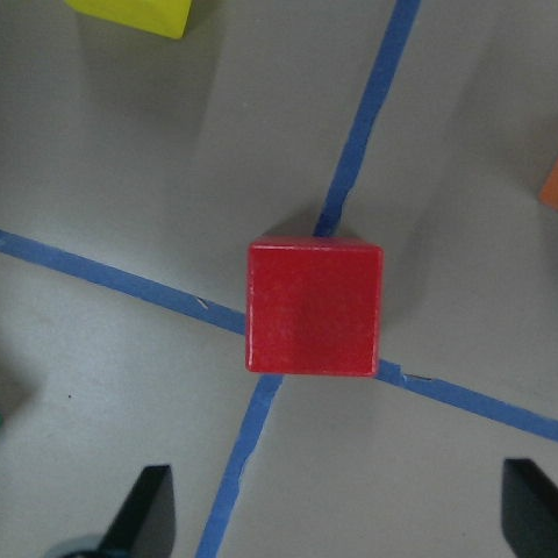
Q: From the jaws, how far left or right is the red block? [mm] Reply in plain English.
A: About 5 millimeters left, I think.
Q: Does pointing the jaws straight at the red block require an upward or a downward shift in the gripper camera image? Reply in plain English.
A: Move up in the image.
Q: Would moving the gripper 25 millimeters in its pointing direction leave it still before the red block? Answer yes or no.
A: Yes
